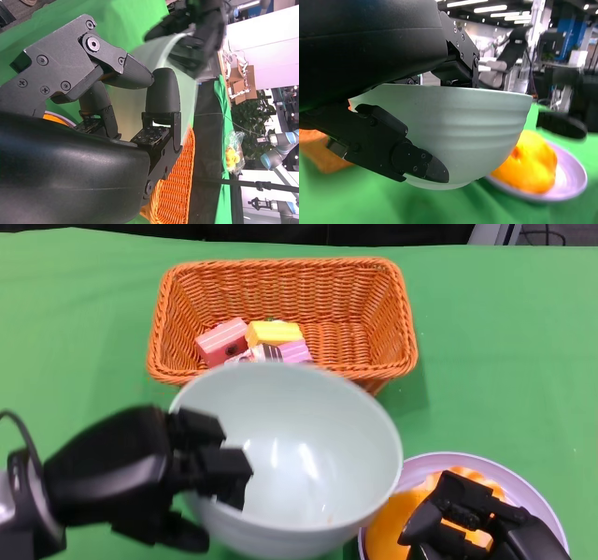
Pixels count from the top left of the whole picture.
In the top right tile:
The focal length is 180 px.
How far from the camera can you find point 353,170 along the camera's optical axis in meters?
0.29

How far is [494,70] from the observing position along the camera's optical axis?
6.266 ft

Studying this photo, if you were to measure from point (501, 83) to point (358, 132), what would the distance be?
1.96m

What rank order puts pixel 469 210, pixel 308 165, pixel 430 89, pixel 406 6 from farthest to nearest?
pixel 308 165, pixel 469 210, pixel 430 89, pixel 406 6

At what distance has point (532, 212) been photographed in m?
0.25

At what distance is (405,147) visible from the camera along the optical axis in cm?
11.0

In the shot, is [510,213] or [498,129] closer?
[498,129]

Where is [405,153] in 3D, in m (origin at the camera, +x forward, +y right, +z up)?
(0.110, -0.028, -0.025)

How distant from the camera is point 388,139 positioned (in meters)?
0.10

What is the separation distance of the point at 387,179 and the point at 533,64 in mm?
3002

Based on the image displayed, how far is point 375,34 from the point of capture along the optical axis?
73mm

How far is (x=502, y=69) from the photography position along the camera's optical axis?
6.314 feet

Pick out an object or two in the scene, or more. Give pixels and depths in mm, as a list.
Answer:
- orange-yellow bread (530,161): 278 mm

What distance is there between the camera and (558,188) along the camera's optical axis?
0.29 meters

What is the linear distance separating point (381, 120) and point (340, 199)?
0.21 meters

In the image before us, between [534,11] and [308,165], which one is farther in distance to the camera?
[534,11]

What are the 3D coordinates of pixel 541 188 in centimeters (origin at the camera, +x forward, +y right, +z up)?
(26.3, 12.9, -11.0)
